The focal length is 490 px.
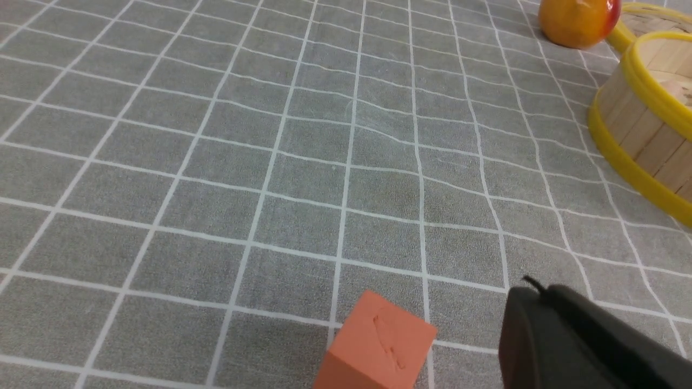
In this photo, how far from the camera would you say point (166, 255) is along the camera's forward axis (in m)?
0.24

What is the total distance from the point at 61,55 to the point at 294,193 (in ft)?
0.64

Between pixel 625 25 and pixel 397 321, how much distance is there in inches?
22.03

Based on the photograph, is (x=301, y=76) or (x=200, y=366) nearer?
(x=200, y=366)

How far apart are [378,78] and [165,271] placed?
0.25 meters

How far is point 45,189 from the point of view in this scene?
25.1 cm

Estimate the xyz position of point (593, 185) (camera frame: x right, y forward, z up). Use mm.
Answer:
(181, 364, 11)

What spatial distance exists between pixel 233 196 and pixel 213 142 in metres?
0.05

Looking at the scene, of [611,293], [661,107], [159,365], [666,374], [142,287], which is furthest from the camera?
[661,107]

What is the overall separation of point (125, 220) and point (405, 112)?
219 millimetres

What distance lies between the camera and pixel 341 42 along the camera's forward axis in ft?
1.43

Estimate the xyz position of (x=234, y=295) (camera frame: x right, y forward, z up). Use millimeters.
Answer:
(-54, 230, -45)

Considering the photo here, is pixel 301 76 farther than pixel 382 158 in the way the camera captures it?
Yes

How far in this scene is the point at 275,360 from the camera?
0.695 feet

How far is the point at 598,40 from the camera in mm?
532

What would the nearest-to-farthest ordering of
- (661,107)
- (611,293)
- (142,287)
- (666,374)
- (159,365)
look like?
1. (666,374)
2. (159,365)
3. (142,287)
4. (611,293)
5. (661,107)

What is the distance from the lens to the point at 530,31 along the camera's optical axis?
1.817ft

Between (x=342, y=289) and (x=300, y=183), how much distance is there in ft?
0.26

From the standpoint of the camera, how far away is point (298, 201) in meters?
0.28

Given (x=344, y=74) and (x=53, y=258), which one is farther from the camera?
(x=344, y=74)

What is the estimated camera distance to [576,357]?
8.2cm

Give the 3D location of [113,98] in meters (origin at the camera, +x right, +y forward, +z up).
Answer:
(-0.151, 0.315, 0.066)

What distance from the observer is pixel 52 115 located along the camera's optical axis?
11.46 inches
